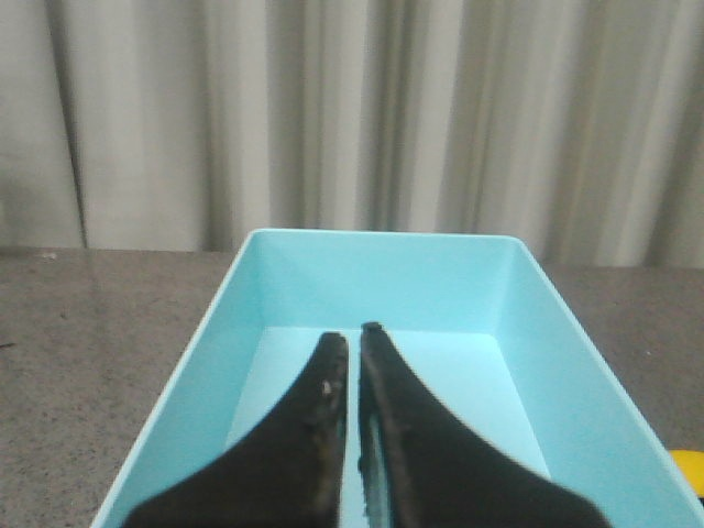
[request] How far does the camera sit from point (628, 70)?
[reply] roughly 59.9 cm
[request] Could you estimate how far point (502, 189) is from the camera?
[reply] roughly 65.2 cm
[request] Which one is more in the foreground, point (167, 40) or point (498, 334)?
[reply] point (498, 334)
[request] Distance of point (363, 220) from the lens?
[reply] roughly 64.4 cm
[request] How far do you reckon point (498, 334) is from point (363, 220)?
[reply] roughly 22.7 cm
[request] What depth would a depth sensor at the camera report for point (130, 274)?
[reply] roughly 60.0 cm
